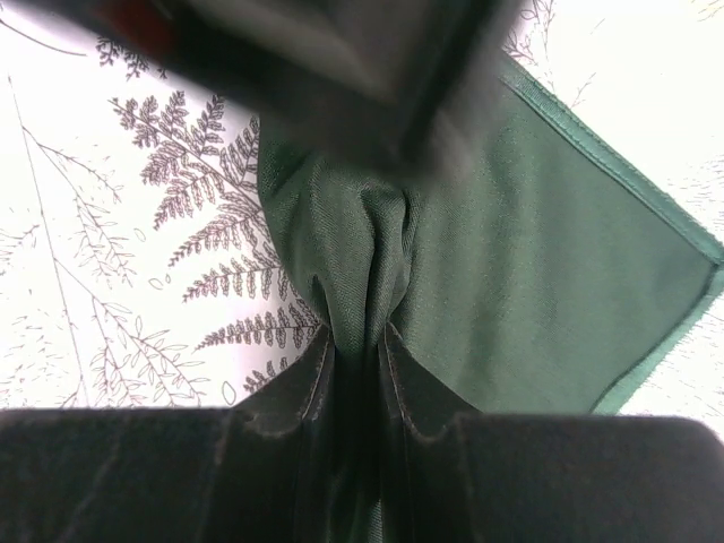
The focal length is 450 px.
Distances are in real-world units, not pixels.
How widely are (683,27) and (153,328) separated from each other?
0.665 ft

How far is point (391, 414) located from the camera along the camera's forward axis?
0.248ft

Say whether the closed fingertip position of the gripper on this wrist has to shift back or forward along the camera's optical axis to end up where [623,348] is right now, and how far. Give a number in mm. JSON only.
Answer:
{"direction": "forward", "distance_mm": 20}

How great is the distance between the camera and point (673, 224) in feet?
0.52

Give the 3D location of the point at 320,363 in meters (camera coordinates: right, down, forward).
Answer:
(-0.010, 0.021, 0.105)

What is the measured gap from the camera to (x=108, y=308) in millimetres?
148

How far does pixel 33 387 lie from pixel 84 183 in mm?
74

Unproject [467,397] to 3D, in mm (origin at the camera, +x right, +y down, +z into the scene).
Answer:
(40, 46, 167)

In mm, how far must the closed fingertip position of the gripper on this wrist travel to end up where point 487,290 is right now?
48

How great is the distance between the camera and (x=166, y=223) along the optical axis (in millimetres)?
143

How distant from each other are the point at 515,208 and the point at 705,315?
0.299 feet

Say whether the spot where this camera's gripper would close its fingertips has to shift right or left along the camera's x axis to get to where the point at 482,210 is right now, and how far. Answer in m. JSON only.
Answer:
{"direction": "right", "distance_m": 0.042}

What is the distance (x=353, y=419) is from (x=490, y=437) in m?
0.10

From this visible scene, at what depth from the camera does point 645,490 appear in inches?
1.18

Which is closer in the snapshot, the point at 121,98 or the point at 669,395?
the point at 121,98

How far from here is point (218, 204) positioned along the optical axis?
144 millimetres

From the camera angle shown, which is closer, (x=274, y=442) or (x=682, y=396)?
(x=274, y=442)

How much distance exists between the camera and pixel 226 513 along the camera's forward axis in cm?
3.7

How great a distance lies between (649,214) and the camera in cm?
15.7

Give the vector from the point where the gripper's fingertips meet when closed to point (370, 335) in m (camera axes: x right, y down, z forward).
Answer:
(0.004, -0.002, -0.023)

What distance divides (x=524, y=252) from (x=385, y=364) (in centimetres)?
7.8

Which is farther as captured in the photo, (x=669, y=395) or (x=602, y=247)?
(x=669, y=395)

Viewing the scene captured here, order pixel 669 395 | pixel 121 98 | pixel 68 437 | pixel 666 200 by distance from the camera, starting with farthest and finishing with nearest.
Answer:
1. pixel 669 395
2. pixel 666 200
3. pixel 121 98
4. pixel 68 437

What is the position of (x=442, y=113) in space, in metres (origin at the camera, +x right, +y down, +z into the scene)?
(0.022, -0.044, 0.119)

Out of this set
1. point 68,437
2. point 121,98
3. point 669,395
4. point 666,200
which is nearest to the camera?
point 68,437

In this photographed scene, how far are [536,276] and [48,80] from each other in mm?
168

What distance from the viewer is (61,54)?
0.13 m
